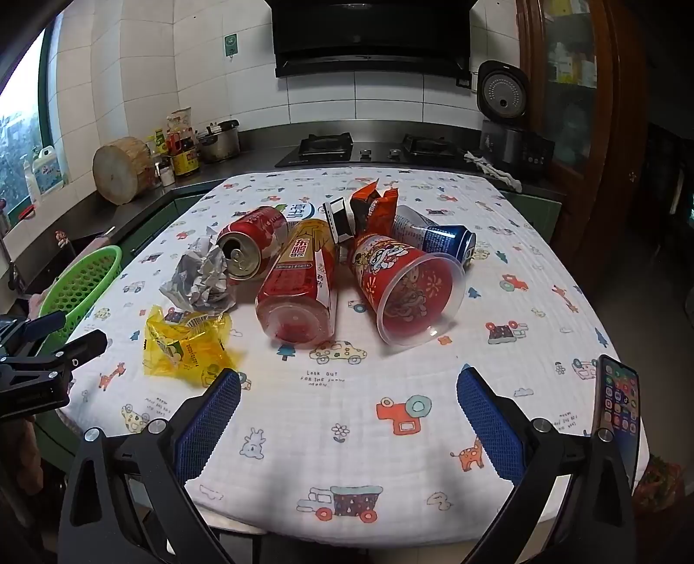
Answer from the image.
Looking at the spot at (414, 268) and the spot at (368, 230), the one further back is the spot at (368, 230).
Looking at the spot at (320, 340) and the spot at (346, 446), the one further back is the spot at (320, 340).
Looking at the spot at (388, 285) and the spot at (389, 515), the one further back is the spot at (388, 285).
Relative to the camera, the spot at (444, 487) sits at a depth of 142 mm.
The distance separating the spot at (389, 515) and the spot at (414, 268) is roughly 203 mm.
